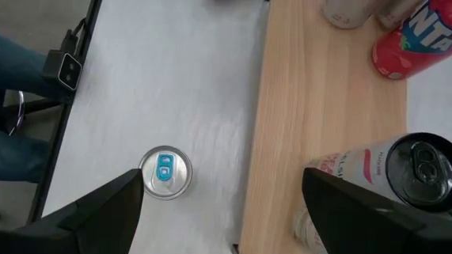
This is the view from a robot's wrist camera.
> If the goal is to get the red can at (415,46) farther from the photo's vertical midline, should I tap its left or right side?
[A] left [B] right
A
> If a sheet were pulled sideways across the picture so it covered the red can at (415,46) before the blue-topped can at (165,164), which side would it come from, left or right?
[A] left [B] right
B
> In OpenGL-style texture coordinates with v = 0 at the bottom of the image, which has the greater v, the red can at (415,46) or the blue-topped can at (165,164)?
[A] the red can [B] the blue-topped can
A
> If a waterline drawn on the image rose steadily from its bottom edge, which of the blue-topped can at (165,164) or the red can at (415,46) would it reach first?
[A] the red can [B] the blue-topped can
B
